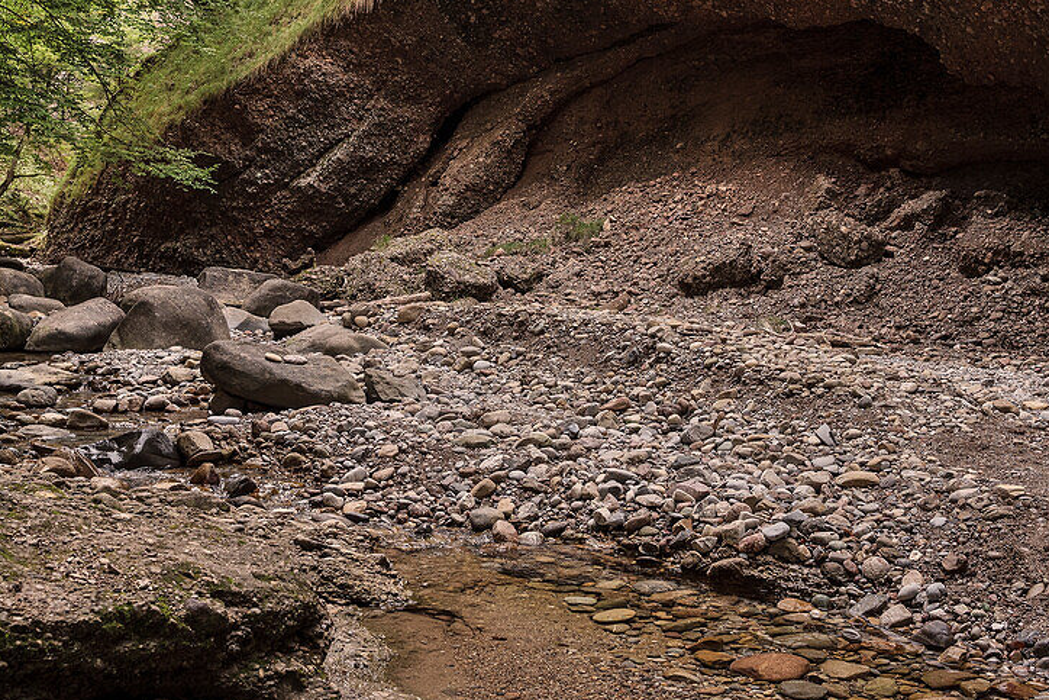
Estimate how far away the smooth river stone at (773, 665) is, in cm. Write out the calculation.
Edge pixels: (730, 666), (809, 666)
Physical size ~ 31.4 cm
Size in pixels = 809 - 730 = 79 px
Focal length ~ 930 px
Depth = focal length * physical size / size in pixels = 930 * 31.4 / 79 = 369.6 cm
